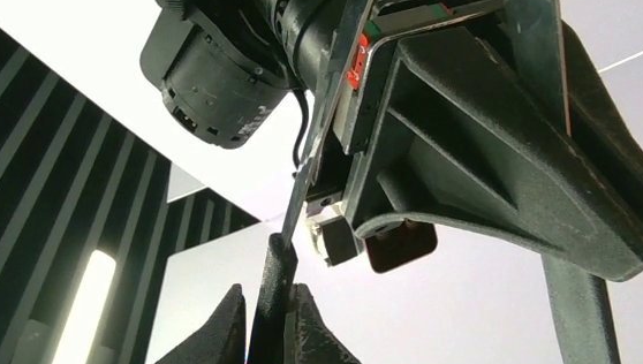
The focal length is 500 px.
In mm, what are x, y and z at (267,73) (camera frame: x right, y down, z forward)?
(-26, -52, 242)

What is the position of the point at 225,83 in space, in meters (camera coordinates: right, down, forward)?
(-0.048, -0.048, 0.245)

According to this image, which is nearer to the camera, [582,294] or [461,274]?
[582,294]

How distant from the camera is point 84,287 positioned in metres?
1.245

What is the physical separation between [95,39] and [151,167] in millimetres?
1127

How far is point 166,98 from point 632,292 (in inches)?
23.97

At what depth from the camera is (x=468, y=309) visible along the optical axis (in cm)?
66.8

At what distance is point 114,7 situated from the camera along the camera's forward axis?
0.631 meters

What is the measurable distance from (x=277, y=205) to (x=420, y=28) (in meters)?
0.848

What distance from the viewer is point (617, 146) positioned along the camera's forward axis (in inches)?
4.86

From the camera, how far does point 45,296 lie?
119.0 centimetres

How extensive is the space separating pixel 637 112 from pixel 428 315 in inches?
16.69

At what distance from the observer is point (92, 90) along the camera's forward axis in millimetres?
726

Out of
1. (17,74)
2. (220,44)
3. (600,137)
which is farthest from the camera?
(17,74)

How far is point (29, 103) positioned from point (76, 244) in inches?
21.03

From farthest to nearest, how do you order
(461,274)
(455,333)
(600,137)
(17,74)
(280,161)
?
1. (17,74)
2. (280,161)
3. (461,274)
4. (455,333)
5. (600,137)

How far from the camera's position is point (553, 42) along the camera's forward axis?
0.413 feet

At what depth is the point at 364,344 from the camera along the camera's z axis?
720 mm

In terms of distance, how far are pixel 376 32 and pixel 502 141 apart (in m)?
0.045

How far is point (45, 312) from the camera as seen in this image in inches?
45.80

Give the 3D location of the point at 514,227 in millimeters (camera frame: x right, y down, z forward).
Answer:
(56, 13, 146)

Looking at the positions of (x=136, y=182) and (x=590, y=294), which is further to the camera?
(x=136, y=182)
